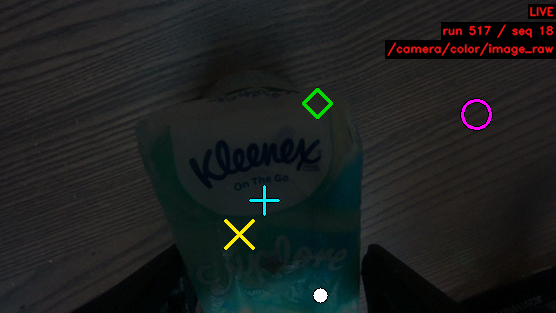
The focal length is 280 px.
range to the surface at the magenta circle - 19.7 cm
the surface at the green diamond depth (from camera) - 6.5 cm
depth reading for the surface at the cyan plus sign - 6.7 cm
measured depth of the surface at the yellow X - 7.0 cm
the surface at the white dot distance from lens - 8.3 cm
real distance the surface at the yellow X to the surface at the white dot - 3.3 cm
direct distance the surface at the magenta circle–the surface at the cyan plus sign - 19.7 cm
